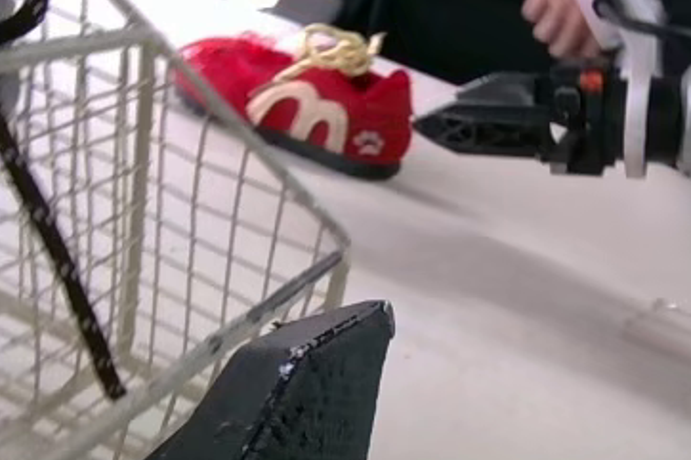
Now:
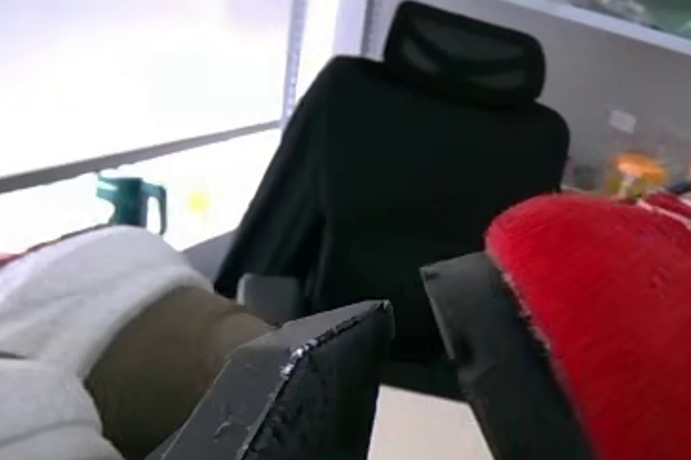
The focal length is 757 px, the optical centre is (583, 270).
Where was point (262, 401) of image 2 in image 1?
on the gripper
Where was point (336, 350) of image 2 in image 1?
on the gripper
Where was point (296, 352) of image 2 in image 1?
on the gripper
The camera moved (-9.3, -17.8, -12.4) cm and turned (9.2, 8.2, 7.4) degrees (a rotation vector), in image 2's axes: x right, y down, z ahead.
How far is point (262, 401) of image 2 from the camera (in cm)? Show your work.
In image 1: it moves with the camera, so can't triangulate
Depth ~ 6.9 cm
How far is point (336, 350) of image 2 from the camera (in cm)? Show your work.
In image 1: it moves with the camera, so can't triangulate
Depth ~ 8.6 cm
